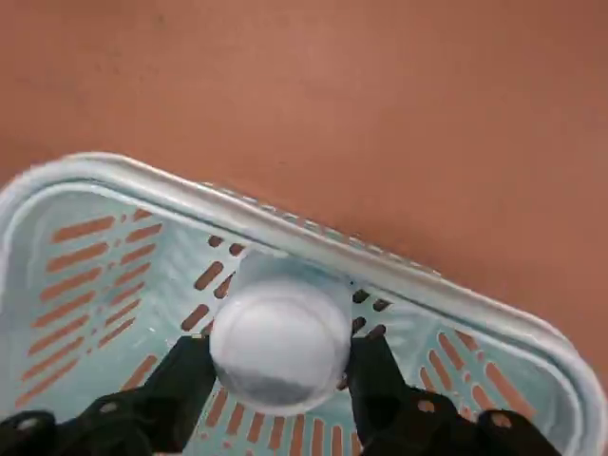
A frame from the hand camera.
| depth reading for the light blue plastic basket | 22.9 centimetres |
